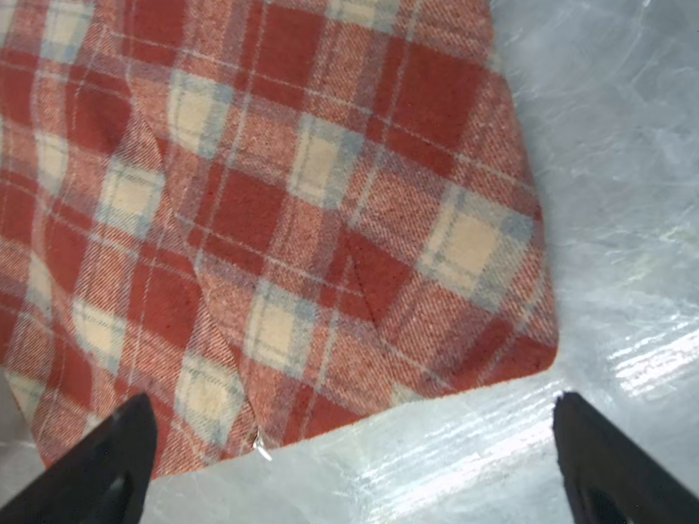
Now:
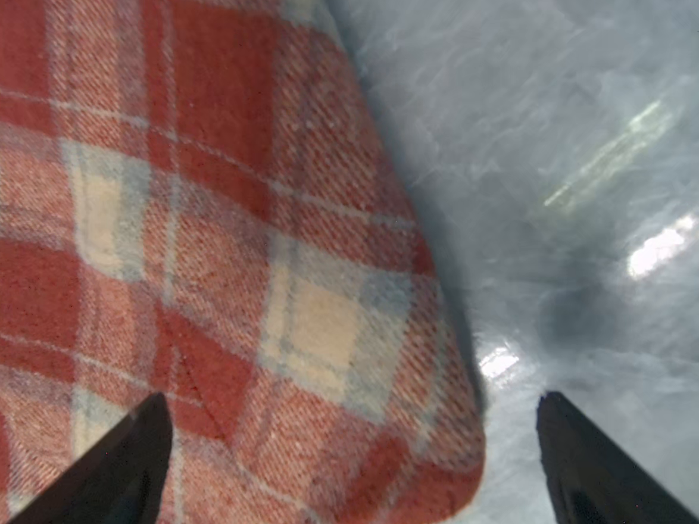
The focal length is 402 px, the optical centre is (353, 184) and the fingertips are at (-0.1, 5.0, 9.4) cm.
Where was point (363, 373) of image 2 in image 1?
[491, 276]
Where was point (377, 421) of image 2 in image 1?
[493, 310]
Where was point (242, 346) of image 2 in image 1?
[407, 255]
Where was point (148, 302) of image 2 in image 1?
[336, 225]
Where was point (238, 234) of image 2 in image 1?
[419, 185]
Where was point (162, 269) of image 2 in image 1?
[355, 203]
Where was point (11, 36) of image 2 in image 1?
[288, 47]
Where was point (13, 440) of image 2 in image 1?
[203, 310]
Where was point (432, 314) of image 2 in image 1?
[541, 246]
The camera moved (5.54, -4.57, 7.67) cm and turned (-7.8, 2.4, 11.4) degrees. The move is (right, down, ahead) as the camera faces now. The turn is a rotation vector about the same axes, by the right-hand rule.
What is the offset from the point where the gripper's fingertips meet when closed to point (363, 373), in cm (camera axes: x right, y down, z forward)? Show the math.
In image 1: (491, 276)
Lens distortion: small
With the camera's turn undone = (491, 276) rotated by (7.8, -2.4, -11.4) degrees = (480, 193)
Disparity in y = 193 - 373 = -180 px
Pixels from centre = 193 - 184 = 9 px
Depth = (focal length * move down - pixels from centre * move ahead) / disparity = (402 * (-4.57) - 9 * 7.67) / (-180) = (-1837.14 - 69.03) / (-180) = -1906.17 / (-180) = 10.6 cm
Right of the camera ≈ 0.3 cm
Down from the camera ≈ 4.7 cm
Offset = (right, down, depth) - fingertips = (0.3, 4.7, 10.6) - (-0.1, 5.0, 9.4) = (0.4, -0.3, 1.2) cm
If I closed now, would that point be between the fingertips? maybe
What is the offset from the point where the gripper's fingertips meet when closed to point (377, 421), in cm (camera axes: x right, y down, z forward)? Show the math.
In image 1: (493, 310)
Lens distortion: small
With the camera's turn undone = (493, 310) rotated by (7.8, -2.4, -11.4) degrees = (487, 224)
Disparity in y = 224 - 421 = -197 px
Pixels from centre = 224 - 184 = 40 px
Depth = (focal length * move down - pixels from centre * move ahead) / disparity = (402 * (-4.57) - 40 * 7.67) / (-197) = (-1837.14 - 306.8) / (-197) = -2143.94 / (-197) = 10.9 cm
Right of the camera ≈ 0.7 cm
Down from the camera ≈ 6.0 cm
Offset = (right, down, depth) - fingertips = (0.7, 6.0, 10.9) - (-0.1, 5.0, 9.4) = (0.8, 1.0, 1.5) cm
If I closed now, would that point be between the fingertips? maybe
